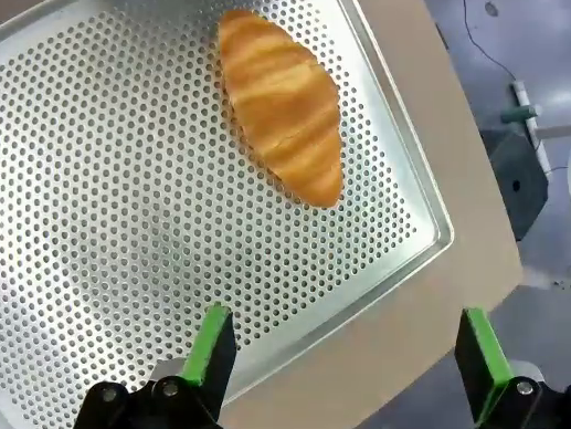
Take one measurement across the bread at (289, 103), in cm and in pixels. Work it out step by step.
True size: about 6.0 cm
Edge pixels: (242, 127), (332, 82)
Size in pixels = sqrt((332 - 242)^2 + (127 - 82)^2) = 101 px
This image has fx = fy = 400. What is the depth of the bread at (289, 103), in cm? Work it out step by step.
Distance = focal length * true size / size in pixels = 400 * 6.0 / 101 = 23.8 cm
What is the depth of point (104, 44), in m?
0.206
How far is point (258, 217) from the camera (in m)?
0.267
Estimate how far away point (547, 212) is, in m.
1.853
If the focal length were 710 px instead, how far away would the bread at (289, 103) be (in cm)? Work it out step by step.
Distance = focal length * true size / size in pixels = 710 * 6.0 / 101 = 42.2 cm
